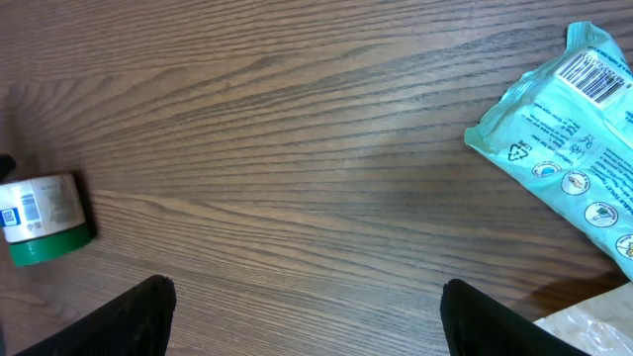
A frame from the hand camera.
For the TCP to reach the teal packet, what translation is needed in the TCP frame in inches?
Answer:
Right: 4.8 inches, then up: 1.0 inches, then forward: 3.4 inches.
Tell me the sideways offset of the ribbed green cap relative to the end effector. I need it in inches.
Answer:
Left: 10.9 inches.
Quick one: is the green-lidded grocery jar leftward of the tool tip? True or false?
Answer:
True.
